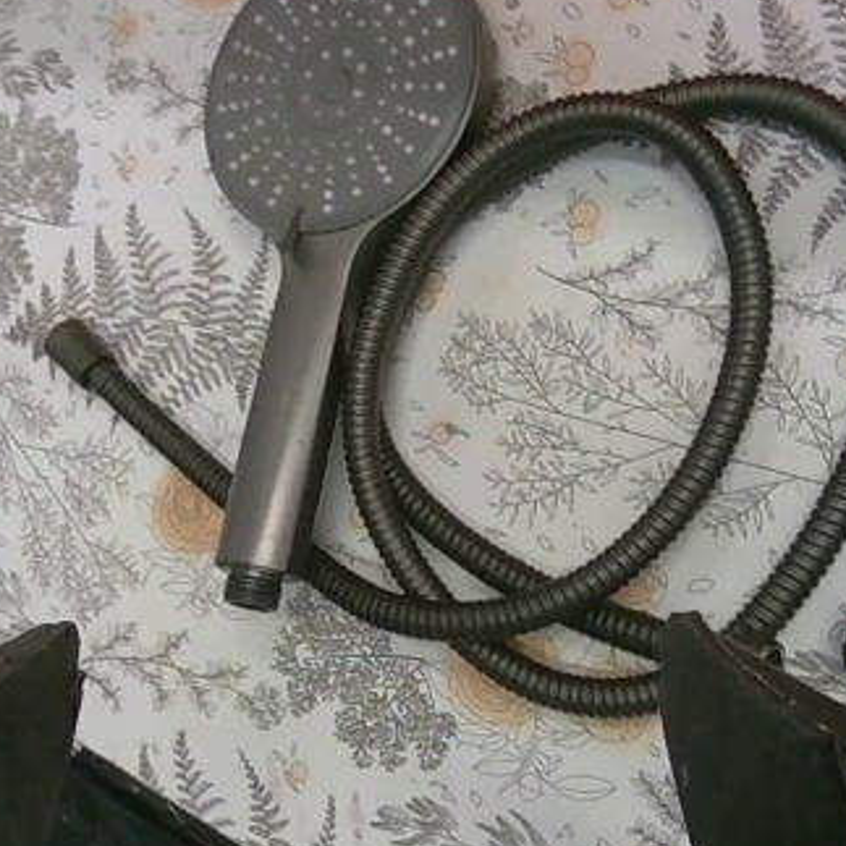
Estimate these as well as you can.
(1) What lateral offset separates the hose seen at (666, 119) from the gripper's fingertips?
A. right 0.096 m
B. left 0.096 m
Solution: A
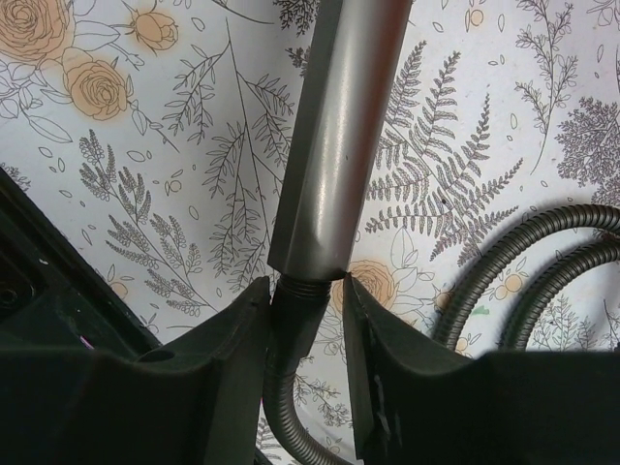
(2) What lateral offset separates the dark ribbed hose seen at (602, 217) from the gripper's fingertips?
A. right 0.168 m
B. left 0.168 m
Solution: A
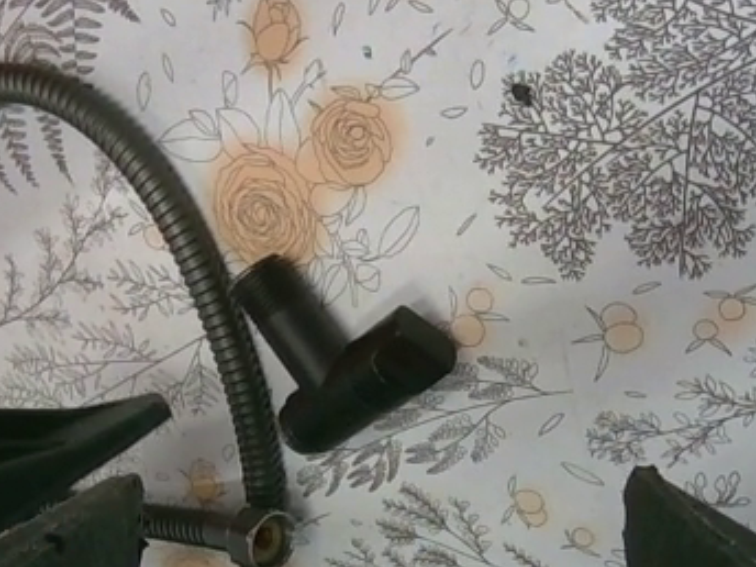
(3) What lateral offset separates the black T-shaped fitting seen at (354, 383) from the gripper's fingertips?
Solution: Left 0.010 m
